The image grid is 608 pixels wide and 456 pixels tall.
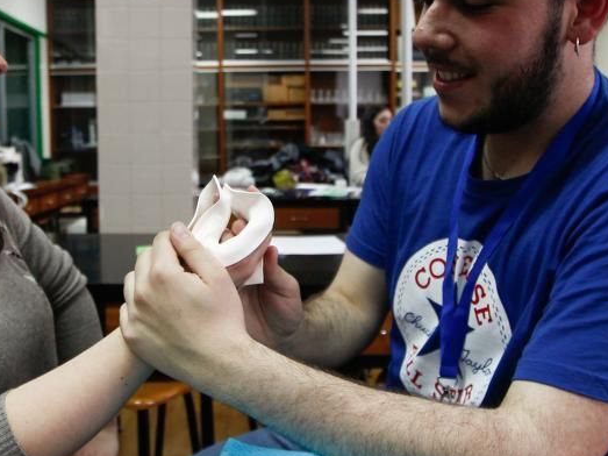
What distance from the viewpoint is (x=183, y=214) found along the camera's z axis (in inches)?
165

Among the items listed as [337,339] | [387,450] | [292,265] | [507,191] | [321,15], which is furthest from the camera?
[321,15]

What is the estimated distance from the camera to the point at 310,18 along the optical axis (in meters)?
8.27

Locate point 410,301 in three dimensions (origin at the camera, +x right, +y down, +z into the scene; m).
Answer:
(0.17, 0.12, 1.14)

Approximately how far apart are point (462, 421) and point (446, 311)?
29 centimetres

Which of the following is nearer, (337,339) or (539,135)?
(539,135)

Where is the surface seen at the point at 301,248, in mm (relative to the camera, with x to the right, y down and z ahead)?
(-11, 67, 2354)

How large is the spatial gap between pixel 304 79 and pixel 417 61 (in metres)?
1.54

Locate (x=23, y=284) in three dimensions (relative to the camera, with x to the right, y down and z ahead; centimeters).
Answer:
(-49, 10, 119)

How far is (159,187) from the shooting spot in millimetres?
4158

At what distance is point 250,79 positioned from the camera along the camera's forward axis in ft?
27.3

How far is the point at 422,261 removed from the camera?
114cm

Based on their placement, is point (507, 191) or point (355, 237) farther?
point (355, 237)

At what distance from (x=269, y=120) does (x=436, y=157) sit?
7302 millimetres

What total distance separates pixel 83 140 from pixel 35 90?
2.74ft

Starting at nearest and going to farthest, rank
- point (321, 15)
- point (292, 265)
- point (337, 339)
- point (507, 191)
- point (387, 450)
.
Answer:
point (387, 450) < point (507, 191) < point (337, 339) < point (292, 265) < point (321, 15)

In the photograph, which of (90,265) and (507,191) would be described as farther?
(90,265)

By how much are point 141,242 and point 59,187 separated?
3579mm

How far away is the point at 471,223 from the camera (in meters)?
1.08

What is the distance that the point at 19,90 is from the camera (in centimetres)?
756

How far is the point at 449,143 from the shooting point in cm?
122

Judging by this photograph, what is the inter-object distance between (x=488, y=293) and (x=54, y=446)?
61cm

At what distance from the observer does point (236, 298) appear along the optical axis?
2.61ft
